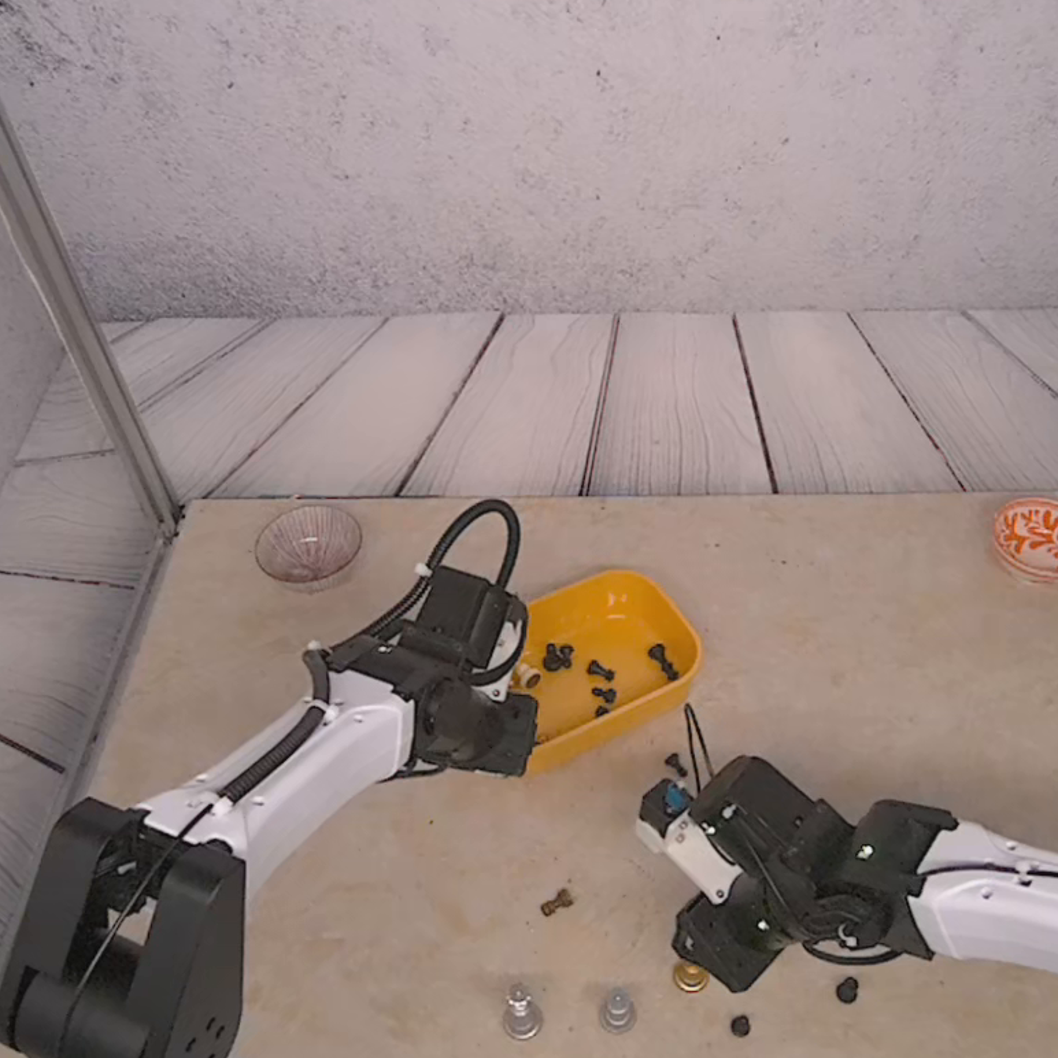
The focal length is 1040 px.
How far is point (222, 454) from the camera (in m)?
1.218
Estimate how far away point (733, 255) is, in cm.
103.7
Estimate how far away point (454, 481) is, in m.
1.255
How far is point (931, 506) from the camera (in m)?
1.240
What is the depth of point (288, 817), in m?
0.537
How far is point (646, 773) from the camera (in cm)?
100.9
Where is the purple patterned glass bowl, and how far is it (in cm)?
(307, 543), 116.7 cm
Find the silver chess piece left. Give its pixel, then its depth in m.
(521, 1023), 0.837 m
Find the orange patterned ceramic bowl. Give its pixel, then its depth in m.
(1046, 542), 1.166 m
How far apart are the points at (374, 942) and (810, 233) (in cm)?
77.5
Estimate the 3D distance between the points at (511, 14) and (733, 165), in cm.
23.9
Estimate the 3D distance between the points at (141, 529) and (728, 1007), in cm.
86.9
